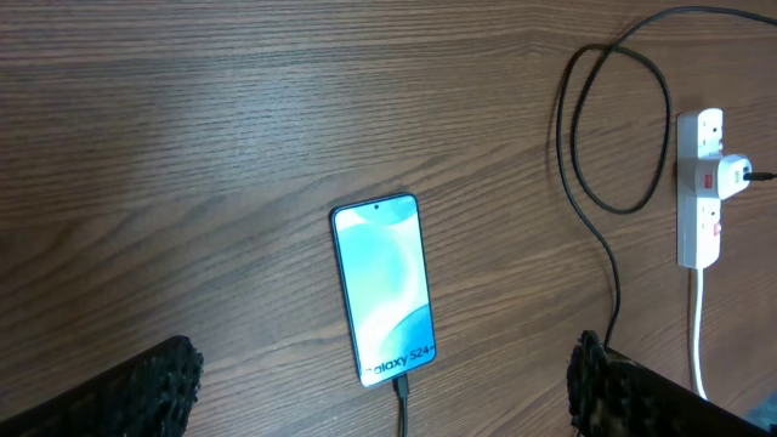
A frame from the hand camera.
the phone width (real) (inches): 3
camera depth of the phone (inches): 13
